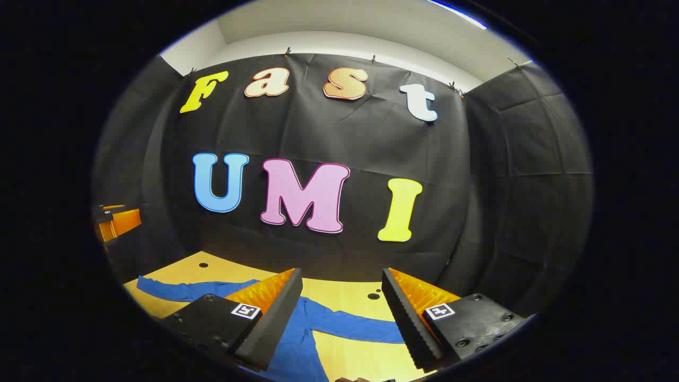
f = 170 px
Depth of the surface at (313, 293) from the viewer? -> Close to 63.8 centimeters.
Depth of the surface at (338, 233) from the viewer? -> Close to 73.0 centimeters.
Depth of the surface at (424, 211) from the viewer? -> Close to 73.3 centimeters.
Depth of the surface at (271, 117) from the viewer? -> Close to 66.2 centimeters.
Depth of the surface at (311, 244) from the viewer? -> Close to 73.7 centimeters.
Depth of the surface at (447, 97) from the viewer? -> Close to 69.3 centimeters.
